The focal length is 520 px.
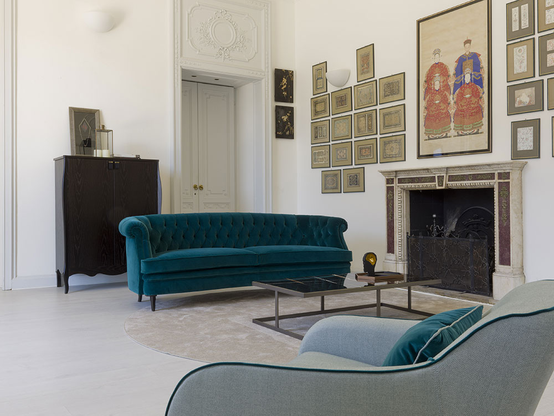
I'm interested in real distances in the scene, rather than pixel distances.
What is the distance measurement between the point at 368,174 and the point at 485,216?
1539mm

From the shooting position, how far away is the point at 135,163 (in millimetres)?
5684

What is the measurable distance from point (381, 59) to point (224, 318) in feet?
12.4

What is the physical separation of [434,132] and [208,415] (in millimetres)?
4868

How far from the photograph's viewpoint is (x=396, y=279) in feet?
12.4

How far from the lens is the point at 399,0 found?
5.94m

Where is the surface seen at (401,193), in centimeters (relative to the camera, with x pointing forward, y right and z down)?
(580, 140, -16)

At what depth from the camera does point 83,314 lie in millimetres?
4227

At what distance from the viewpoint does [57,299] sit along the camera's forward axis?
193 inches

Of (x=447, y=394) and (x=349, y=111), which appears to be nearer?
(x=447, y=394)

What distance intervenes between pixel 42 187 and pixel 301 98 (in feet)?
12.1

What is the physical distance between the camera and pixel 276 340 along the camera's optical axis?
334 cm

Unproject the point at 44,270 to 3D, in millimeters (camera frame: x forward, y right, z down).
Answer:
(5641, -2544, 687)

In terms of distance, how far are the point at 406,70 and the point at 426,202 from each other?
1512 mm

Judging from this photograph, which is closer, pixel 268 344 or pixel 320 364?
pixel 320 364

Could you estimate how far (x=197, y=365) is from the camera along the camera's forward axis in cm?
284

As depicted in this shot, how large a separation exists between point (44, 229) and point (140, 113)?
1739 mm

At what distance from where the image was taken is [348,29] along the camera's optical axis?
6621 millimetres

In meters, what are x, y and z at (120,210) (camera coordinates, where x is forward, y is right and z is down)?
(5.56, -1.69, 0.03)

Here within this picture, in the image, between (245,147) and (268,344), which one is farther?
(245,147)

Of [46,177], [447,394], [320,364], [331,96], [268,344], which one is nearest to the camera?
[447,394]

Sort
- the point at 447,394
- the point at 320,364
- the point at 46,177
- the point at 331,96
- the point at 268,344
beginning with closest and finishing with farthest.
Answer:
the point at 447,394 → the point at 320,364 → the point at 268,344 → the point at 46,177 → the point at 331,96

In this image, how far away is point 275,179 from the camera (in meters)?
7.38
